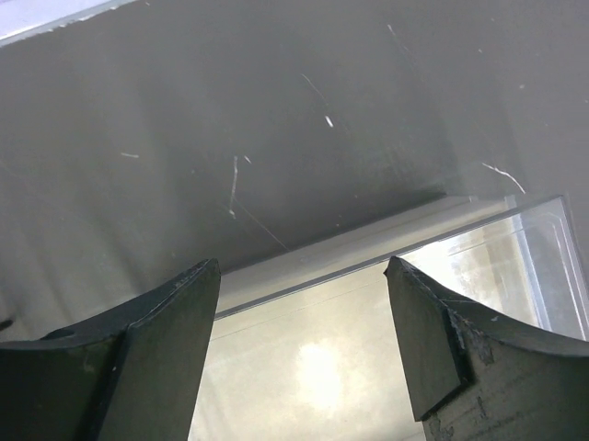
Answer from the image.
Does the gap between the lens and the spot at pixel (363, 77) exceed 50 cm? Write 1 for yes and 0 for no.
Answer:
0
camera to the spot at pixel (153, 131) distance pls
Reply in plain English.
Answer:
23.9 cm or so.
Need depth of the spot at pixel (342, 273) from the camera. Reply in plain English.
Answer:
That's 25.0 cm.
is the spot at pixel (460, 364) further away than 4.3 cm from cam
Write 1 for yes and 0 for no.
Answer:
1
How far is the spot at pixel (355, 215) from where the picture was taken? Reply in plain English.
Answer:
Depth: 25.4 cm.
